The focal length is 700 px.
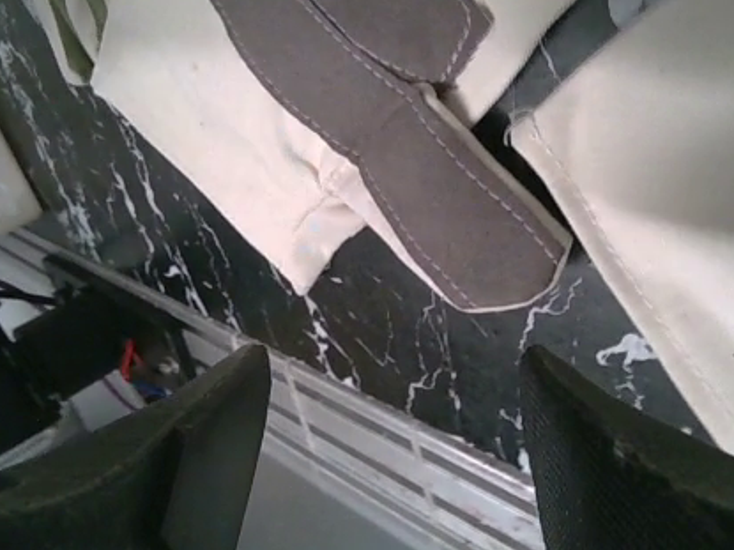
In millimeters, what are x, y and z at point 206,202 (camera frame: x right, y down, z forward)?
(-80, -36, 351)

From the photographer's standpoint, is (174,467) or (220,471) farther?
(220,471)

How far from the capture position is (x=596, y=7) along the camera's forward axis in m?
0.161

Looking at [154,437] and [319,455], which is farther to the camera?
[319,455]

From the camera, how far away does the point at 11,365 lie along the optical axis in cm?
46.2

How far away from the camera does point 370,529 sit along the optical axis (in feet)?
1.297

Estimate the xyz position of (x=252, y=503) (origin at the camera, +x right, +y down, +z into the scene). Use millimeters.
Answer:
(-85, 170, 524)

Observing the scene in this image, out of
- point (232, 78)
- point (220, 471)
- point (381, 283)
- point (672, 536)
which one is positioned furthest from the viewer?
point (381, 283)

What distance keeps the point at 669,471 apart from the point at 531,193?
0.430 feet

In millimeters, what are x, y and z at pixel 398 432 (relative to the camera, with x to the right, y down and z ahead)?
(15, 74, 326)

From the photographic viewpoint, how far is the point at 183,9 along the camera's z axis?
0.253 metres

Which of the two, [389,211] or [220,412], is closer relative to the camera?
[220,412]

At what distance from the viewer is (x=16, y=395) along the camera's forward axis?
0.455 meters

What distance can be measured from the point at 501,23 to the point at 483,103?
23 mm

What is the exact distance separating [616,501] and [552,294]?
13.7 cm

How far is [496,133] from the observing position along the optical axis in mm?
200

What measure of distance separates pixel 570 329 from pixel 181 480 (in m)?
0.153

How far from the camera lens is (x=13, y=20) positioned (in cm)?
41.2

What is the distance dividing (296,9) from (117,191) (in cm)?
25.0

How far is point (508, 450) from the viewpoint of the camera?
272 millimetres

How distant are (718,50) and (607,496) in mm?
100

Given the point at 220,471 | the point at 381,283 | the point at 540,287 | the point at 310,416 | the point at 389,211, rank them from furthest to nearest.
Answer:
the point at 310,416, the point at 381,283, the point at 389,211, the point at 540,287, the point at 220,471

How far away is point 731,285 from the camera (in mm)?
154
